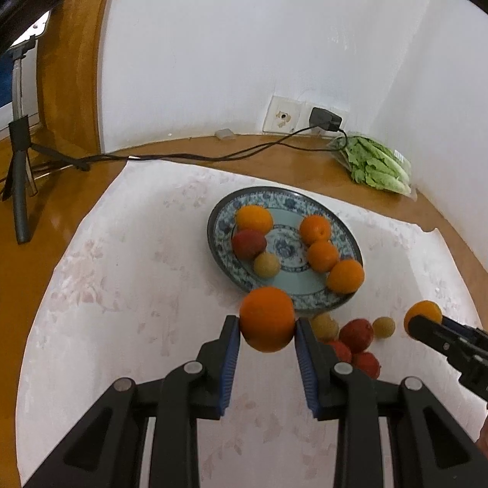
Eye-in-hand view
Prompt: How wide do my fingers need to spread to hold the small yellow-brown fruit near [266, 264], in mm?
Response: 23

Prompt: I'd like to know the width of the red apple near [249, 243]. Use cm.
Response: 3.2

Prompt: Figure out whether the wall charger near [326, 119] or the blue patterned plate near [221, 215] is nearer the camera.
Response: blue patterned plate

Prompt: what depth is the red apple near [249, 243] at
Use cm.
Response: 21.5

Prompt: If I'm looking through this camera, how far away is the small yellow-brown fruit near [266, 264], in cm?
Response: 21.2

